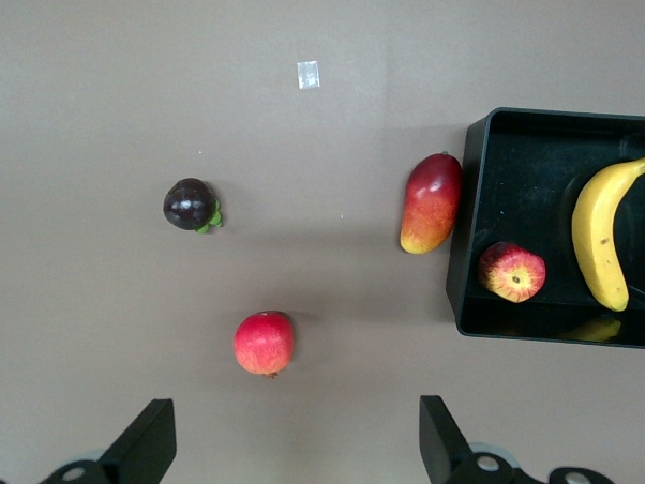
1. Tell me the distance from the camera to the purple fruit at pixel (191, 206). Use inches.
18.9
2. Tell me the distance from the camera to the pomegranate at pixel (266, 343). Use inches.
19.8
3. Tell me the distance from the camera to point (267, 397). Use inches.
23.3
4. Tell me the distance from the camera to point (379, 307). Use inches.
21.7
